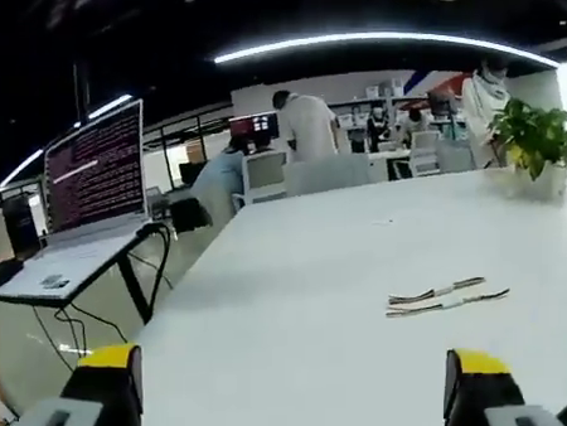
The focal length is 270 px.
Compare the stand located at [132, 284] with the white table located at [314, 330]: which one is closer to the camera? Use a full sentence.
Measured from the camera, the closer of the stand located at [132, 284] and the white table located at [314, 330] is the white table.
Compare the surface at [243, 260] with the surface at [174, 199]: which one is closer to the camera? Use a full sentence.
Measured from the camera, the closer of the surface at [243, 260] and the surface at [174, 199] is the surface at [243, 260].
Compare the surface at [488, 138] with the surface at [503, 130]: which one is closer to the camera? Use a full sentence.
Measured from the camera, the closer of the surface at [488, 138] and the surface at [503, 130] is the surface at [503, 130].
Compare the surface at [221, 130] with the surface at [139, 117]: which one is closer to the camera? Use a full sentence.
Measured from the camera, the closer of the surface at [221, 130] and the surface at [139, 117] is the surface at [139, 117].
